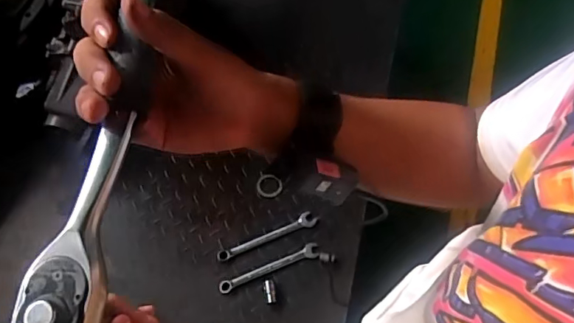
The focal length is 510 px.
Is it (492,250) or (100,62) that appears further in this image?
(492,250)

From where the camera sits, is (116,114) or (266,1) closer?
(116,114)

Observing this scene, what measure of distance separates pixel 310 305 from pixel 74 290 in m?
0.660

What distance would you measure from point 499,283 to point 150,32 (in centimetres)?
25.5

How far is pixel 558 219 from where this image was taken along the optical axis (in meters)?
0.272

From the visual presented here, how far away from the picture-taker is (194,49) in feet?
1.060

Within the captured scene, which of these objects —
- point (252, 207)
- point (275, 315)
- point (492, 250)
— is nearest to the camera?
point (492, 250)

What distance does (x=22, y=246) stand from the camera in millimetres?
966

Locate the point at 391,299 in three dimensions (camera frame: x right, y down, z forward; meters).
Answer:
(0.122, 0.161, 0.593)

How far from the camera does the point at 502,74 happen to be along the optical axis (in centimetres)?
222.1

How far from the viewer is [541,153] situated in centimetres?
34.2

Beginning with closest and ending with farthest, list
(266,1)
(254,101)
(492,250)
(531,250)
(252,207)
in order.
(531,250) < (492,250) < (254,101) < (252,207) < (266,1)

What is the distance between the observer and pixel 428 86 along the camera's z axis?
1905 millimetres

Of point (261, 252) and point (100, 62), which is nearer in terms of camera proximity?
point (100, 62)

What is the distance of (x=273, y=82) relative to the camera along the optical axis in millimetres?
390

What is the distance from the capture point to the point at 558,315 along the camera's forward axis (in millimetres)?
257

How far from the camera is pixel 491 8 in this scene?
1891 mm

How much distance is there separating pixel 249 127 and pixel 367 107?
11.1 centimetres

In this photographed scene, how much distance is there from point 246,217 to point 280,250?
0.088 m

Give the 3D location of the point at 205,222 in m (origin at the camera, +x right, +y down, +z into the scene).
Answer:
(-0.154, 0.115, 0.966)

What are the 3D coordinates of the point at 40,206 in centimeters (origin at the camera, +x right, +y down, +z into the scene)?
(-52.5, 9.5, 108.7)

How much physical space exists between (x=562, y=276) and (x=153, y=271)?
77.6cm

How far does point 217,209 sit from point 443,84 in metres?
1.266
